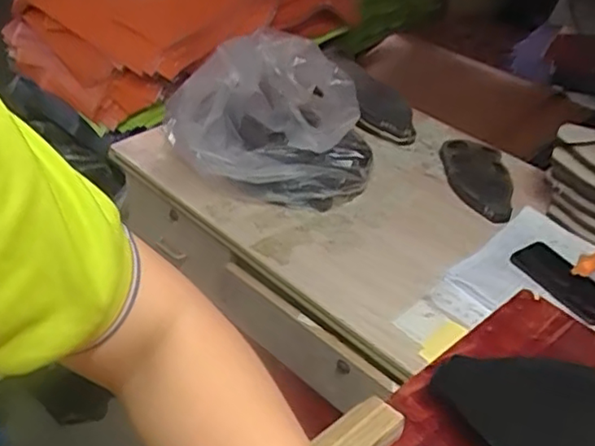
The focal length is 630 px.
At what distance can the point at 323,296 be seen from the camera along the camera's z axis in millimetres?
868

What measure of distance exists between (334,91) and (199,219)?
317 millimetres

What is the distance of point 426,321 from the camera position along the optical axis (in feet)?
2.781

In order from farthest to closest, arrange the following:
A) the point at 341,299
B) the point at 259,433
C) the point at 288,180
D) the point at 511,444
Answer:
the point at 288,180, the point at 341,299, the point at 511,444, the point at 259,433

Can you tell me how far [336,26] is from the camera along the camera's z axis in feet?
5.547

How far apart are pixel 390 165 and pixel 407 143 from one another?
5.8 cm

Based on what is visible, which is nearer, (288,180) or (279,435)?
(279,435)

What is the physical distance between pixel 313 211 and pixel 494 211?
0.291 meters

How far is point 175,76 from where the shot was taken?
1.552 metres

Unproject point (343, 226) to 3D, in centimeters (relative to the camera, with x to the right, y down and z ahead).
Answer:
(7.4, 0.6, 99.9)

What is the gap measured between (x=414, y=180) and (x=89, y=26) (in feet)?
3.385

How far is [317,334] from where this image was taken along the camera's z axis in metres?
0.892

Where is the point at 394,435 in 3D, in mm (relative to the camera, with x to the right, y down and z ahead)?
(73, 160, 473)

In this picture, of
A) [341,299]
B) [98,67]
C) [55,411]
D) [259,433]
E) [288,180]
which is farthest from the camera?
[98,67]

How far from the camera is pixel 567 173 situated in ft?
3.189

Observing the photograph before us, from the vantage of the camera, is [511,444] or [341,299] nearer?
[511,444]

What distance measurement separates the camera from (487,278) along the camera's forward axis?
0.911 m

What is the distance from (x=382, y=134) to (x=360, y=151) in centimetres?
18.4

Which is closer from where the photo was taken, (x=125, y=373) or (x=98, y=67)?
(x=125, y=373)

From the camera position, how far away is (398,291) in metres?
0.906

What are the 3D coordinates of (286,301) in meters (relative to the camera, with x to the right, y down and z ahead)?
(-0.017, 0.116, 0.927)

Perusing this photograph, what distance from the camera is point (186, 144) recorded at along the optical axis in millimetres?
957

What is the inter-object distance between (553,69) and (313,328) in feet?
4.535
